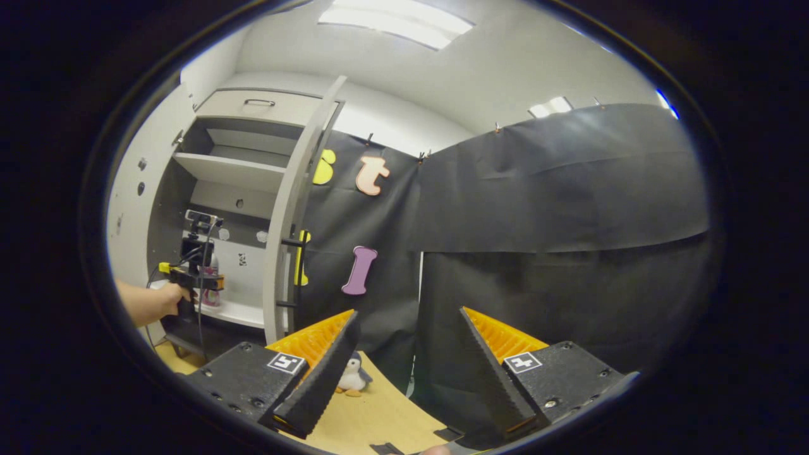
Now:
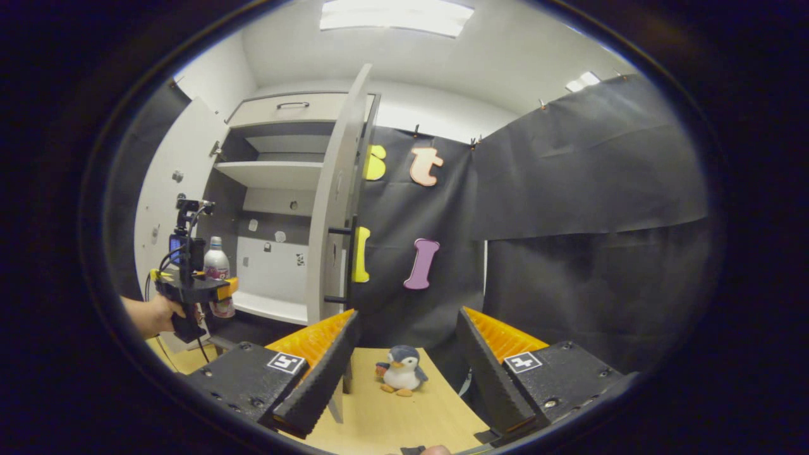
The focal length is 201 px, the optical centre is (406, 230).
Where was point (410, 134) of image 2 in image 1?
[362, 142]
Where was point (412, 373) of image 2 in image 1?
[356, 374]
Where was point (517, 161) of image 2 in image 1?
[461, 180]
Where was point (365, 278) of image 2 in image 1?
[304, 281]
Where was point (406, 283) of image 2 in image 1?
[343, 288]
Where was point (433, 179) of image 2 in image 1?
[377, 189]
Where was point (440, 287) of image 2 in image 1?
[376, 293]
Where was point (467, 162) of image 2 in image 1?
[412, 175]
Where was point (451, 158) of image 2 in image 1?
[398, 170]
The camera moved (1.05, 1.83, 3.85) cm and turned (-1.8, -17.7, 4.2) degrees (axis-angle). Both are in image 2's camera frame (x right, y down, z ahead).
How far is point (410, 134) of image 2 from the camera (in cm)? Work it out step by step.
Same point in image 1: (362, 142)
Lens distortion: too large to triangulate
Depth: about 113.5 cm
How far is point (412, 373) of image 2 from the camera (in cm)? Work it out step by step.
Same point in image 1: (356, 374)
Lens distortion: too large to triangulate
Depth: about 49.2 cm
